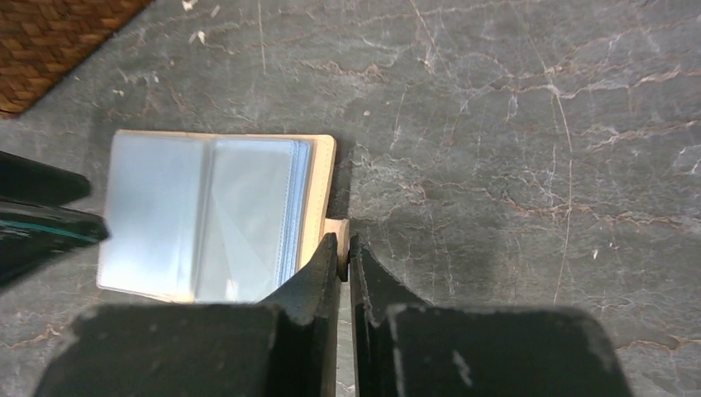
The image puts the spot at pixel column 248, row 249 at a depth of 20 centimeters.
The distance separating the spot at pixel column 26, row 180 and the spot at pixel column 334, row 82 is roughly 18 centimeters.
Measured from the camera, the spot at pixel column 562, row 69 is 16 centimeters away.
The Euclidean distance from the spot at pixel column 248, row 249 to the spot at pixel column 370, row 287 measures 12 centimeters.
